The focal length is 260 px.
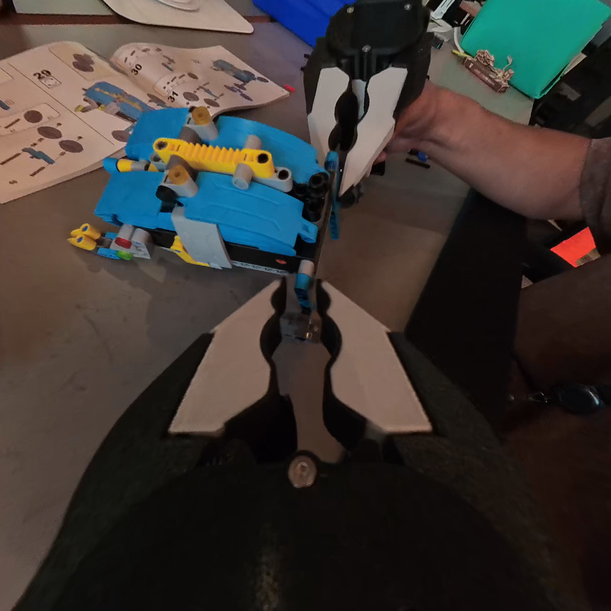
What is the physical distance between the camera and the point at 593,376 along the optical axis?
0.253 m

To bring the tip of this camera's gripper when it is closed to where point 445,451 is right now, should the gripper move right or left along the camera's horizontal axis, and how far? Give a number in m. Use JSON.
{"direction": "right", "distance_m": 0.032}

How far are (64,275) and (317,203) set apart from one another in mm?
170

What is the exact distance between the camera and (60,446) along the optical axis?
0.128 meters

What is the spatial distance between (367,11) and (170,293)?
26.0 cm

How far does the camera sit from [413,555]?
41 mm

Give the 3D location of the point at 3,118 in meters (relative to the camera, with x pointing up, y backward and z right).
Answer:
(0.147, -0.201, -0.237)

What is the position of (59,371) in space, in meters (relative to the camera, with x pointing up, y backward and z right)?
(-0.036, -0.142, -0.137)

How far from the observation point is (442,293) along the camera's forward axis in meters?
0.257

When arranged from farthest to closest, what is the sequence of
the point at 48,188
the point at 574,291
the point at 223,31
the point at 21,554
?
the point at 223,31 → the point at 574,291 → the point at 48,188 → the point at 21,554

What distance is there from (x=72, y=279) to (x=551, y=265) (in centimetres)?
58.2

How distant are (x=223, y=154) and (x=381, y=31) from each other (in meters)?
0.185

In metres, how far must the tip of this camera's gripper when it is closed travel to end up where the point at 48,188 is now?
0.207

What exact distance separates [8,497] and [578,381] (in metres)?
0.439

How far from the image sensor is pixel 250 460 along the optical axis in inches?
2.26

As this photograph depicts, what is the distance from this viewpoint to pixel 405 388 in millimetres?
73

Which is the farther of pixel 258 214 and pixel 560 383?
pixel 560 383

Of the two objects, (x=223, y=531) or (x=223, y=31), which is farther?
(x=223, y=31)

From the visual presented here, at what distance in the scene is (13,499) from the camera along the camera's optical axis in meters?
0.115

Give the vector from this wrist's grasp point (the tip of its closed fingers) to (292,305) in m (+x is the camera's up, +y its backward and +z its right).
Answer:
(-0.014, -0.053, -0.011)

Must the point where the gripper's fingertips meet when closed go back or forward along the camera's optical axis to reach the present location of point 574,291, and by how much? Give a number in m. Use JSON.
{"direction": "forward", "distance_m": 0.152}

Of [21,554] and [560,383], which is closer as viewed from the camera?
[21,554]

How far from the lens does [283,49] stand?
45.5cm

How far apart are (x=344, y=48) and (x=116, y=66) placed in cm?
23.7

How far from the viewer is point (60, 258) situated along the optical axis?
0.170 meters

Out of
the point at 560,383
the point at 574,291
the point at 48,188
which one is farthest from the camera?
the point at 574,291

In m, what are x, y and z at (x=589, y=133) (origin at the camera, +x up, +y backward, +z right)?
(1.353, -2.017, 2.237)
